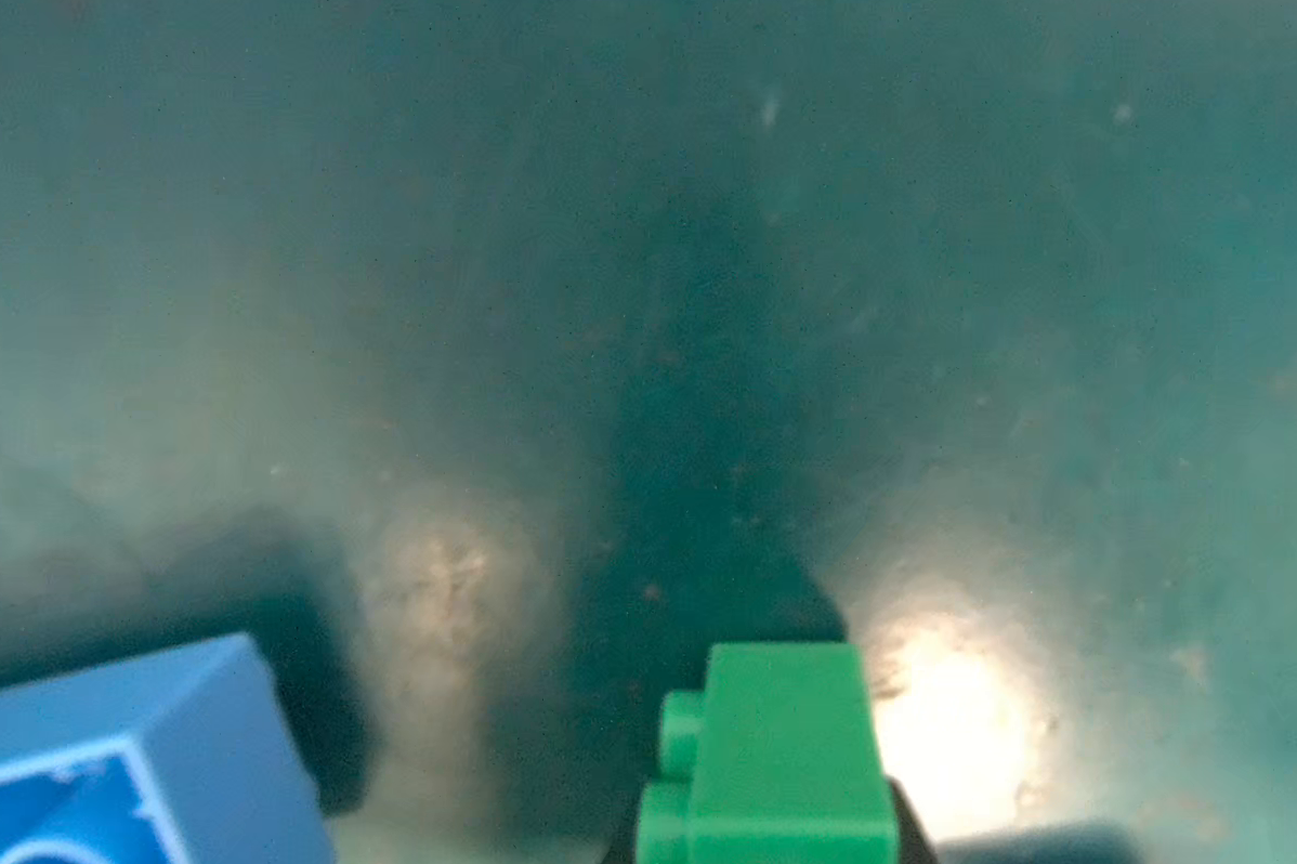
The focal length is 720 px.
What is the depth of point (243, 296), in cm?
8.4
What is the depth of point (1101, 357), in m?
0.093
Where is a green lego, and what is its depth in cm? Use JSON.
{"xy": [768, 835], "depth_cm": 6.7}
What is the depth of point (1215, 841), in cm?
11.0
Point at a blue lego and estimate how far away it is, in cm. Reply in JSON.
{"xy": [75, 830], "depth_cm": 7.4}
